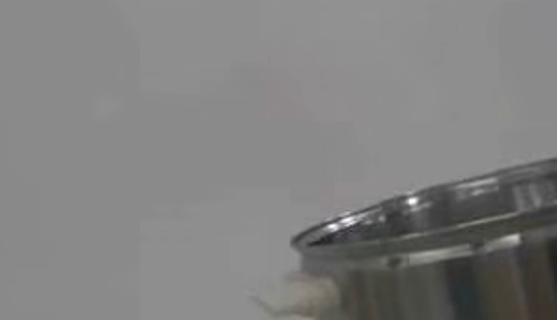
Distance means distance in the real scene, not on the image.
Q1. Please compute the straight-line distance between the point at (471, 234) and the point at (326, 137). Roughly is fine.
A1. Close to 46 cm.

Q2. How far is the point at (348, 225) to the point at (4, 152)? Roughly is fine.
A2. Best guess: 38 cm.

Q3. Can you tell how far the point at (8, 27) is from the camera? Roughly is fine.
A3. Maybe 66 cm.

